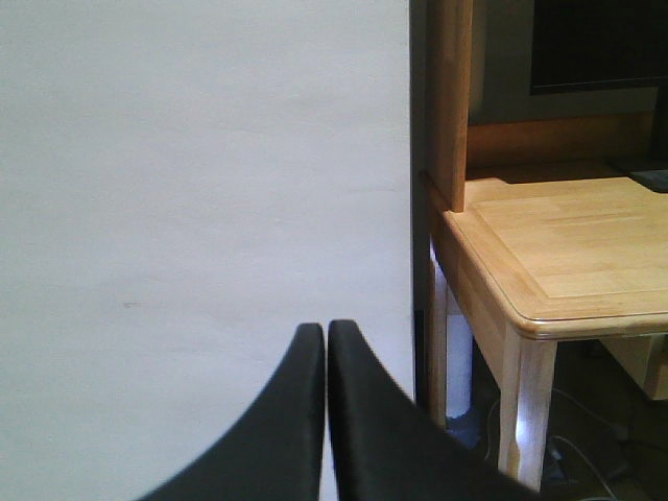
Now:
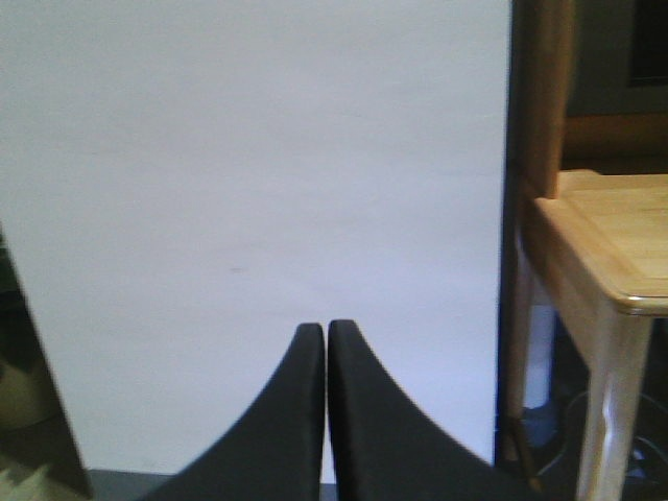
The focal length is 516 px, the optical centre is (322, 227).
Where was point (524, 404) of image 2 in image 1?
[447, 414]
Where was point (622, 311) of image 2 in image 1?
[526, 336]
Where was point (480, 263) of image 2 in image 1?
[392, 280]
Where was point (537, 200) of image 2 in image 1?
[445, 214]
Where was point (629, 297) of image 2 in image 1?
[532, 322]
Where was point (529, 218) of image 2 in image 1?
[440, 230]
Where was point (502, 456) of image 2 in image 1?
hidden
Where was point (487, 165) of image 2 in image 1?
[394, 178]
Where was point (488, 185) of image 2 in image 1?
[396, 199]
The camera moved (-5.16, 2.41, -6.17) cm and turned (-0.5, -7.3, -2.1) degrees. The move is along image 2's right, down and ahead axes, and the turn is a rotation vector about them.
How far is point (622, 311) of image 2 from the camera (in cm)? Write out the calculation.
Same point in image 1: (526, 336)
Lens distortion: small
Corrected for the turn = (526, 336) rotated by (0.5, 7.3, 2.1) degrees = (602, 347)
Shift in y = 347 - 311 = 36 px
Pixels from centre = 347 - 227 = 120 px
Depth = (focal length * move down - pixels from centre * move ahead) / shift = (516 * 2.41 - 120 * (-6.17)) / 36 = (1243.56 - (-740.4)) / 36 = 1983.96 / 36 = 55.1 cm
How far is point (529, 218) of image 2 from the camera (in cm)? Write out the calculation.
Same point in image 1: (440, 230)
Lens distortion: small
Corrected for the turn = (440, 230) rotated by (0.5, 7.3, 2.1) degrees = (512, 231)
Shift in x = 512 - 529 = -17 px
Pixels from centre = 512 - 322 = 190 px
Depth = (focal length * move right - pixels from centre * move ahead) / shift = (516 * (-5.16) - 190 * (-6.17)) / (-17) = (-2662.56 - (-1172.3)) / (-17) = -1490.26 / (-17) = 87.7 cm
